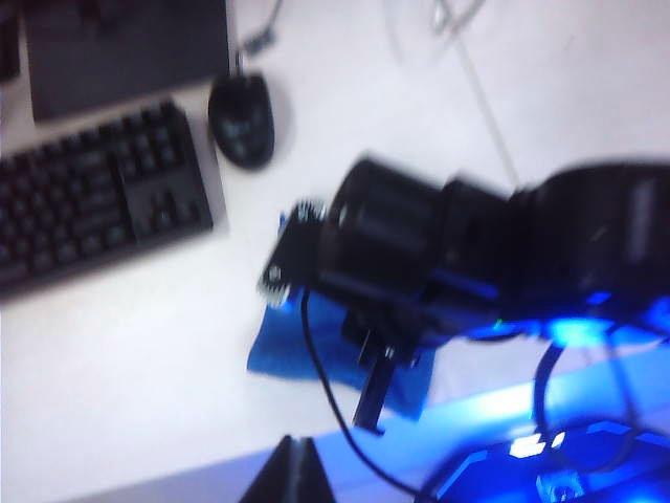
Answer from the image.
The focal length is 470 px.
- Find the distance between the keyboard at <95, 200> and the camera. Measure in inches.
= 17.5
- distance camera the spot at <339, 408>
Measure in inches.
= 15.6
- Can you measure the spot at <86, 324> to the spot at <54, 287>? Measure in inches.
= 2.1
- Determine whether the spot at <265, 405> or the spot at <159, 41> is closer to the camera.
= spot at <265, 405>
- The spot at <86, 324>: more than 7 in from the lens or not? Answer yes or no.
= Yes
- Where along the depth axis is the spot at <334, 163>, counting from the camera? Measure in inches.
= 18.1
- Can you tell how far the spot at <54, 287> is from the camera? Measure in inches.
= 18.3
